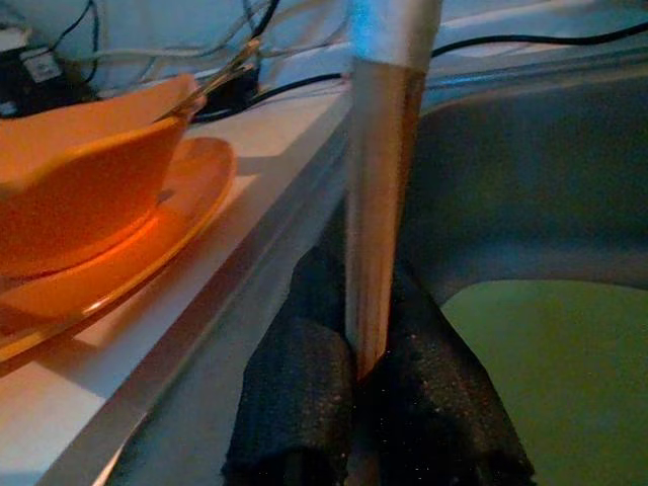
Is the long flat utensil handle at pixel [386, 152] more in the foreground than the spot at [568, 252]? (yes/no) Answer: yes
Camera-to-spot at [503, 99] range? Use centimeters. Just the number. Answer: 29.7
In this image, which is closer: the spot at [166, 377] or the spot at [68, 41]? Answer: spot at [166, 377]
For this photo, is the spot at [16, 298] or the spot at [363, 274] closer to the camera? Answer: spot at [363, 274]
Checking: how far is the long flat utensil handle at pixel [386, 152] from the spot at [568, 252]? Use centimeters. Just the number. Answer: 34.1
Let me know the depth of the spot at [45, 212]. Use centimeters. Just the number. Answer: 16.1
